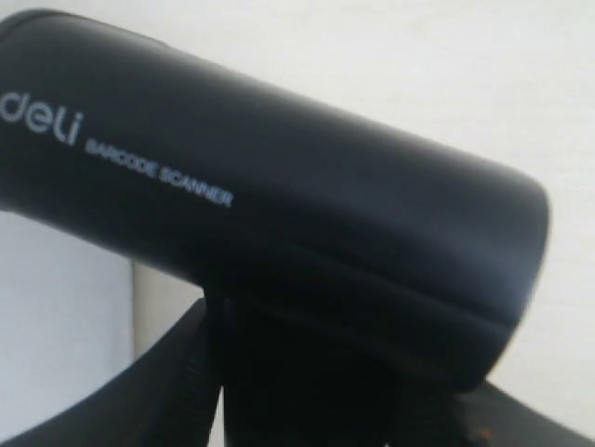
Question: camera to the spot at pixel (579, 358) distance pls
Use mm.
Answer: Approximately 178 millimetres.

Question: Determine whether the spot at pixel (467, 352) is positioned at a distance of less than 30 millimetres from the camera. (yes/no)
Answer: no

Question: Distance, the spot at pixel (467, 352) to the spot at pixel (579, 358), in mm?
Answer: Approximately 142 millimetres.

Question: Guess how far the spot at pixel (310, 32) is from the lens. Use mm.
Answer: Maybe 192 millimetres.

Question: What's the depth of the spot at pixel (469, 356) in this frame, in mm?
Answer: Approximately 69 millimetres.

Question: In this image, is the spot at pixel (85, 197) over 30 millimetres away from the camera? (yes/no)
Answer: yes

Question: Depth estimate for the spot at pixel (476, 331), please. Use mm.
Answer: It's roughly 68 millimetres from the lens.

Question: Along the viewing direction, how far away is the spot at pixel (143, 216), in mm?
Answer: The camera is 72 millimetres from the spot at pixel (143, 216).

